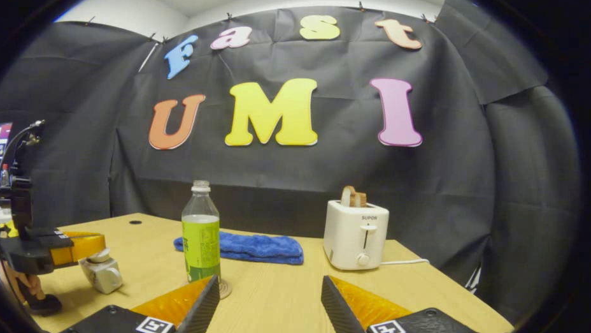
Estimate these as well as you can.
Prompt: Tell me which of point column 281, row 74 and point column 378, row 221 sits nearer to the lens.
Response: Point column 378, row 221.

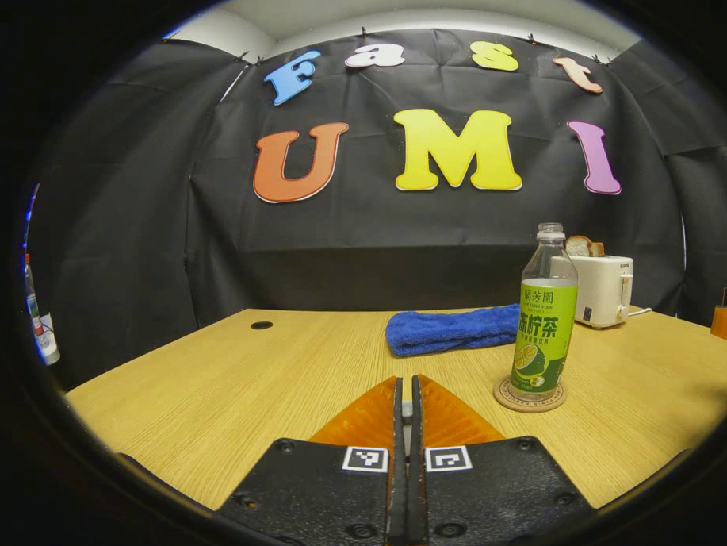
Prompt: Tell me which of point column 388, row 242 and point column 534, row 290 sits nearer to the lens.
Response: Point column 534, row 290.

